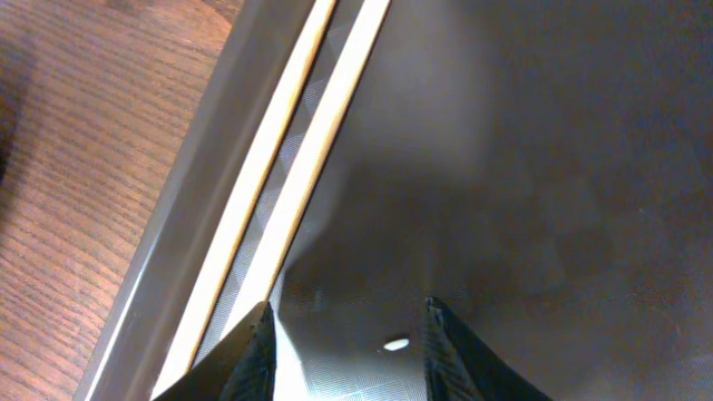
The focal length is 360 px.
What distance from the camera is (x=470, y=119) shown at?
3.73 inches

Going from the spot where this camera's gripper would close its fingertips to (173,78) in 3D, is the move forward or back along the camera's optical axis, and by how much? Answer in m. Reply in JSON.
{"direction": "forward", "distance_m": 0.022}

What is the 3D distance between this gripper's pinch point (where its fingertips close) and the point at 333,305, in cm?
0.9

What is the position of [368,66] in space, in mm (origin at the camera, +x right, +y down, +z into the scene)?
(4, -37, 100)

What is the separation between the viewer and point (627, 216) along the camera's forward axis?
0.288ft

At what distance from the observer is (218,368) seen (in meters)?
0.067

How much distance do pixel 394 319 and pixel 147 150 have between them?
9.5cm

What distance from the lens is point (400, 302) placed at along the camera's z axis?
0.320 ft

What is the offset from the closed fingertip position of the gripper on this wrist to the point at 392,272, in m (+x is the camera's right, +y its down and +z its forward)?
(0.011, -0.015, 0.003)

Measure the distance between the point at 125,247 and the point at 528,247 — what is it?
0.405 ft

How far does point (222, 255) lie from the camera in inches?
3.95

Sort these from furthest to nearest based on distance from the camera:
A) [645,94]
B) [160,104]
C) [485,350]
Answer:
1. [160,104]
2. [645,94]
3. [485,350]

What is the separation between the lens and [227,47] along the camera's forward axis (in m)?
0.095

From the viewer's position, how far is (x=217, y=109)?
0.311 feet

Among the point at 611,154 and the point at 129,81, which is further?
the point at 129,81

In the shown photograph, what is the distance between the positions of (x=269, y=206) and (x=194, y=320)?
0.129ft

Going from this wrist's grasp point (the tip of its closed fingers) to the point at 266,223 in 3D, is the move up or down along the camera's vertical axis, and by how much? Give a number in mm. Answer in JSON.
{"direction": "up", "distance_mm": 28}

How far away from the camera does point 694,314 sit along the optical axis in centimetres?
8.5

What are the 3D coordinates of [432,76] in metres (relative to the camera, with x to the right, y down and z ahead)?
(0.021, -0.033, 0.097)

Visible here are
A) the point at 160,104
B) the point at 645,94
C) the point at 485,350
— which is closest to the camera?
the point at 485,350

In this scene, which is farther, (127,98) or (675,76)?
(127,98)

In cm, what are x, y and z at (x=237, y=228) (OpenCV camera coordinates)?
(-3.2, 0.8, 10.0)

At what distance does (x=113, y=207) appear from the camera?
120 millimetres

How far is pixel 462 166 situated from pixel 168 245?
82 millimetres

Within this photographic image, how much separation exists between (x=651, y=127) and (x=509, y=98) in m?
0.034

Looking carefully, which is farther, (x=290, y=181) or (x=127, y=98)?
(x=127, y=98)

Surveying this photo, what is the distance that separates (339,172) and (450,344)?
52 millimetres
